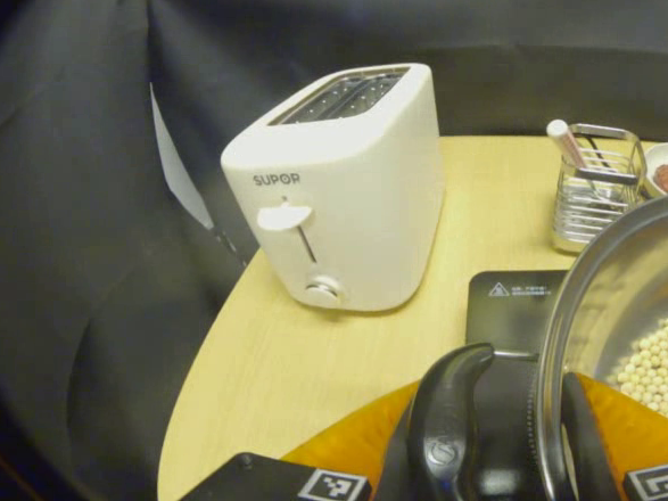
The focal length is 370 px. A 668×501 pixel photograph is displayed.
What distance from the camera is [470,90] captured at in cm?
44.4

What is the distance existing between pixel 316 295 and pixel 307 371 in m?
0.068

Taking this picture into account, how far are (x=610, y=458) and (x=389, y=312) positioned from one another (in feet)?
0.778

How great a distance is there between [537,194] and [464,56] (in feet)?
0.814

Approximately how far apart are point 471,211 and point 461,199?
0.089ft

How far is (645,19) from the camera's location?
0.827 ft

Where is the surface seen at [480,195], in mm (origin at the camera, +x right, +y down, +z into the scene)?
(163, -71, 381)

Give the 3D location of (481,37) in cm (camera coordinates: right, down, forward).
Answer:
(16.8, -32.7, 38.1)

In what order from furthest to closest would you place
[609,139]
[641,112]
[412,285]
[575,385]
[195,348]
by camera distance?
[195,348]
[609,139]
[641,112]
[412,285]
[575,385]

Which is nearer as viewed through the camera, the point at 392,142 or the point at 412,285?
the point at 392,142

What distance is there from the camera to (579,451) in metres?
0.067

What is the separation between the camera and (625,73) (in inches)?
12.67

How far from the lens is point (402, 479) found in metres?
0.076

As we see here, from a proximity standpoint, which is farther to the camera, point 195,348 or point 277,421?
point 195,348

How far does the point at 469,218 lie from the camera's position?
35.6 cm

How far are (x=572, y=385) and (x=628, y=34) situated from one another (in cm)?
51.4

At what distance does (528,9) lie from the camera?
0.326 meters

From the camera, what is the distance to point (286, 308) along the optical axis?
331 mm

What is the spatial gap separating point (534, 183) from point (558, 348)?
1.097 feet

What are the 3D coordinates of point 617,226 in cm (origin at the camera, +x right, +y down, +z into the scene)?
(12.8, -1.1, 12.9)

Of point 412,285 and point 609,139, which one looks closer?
point 412,285

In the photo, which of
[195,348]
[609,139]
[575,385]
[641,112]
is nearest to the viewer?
[575,385]

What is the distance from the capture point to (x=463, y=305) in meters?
0.277
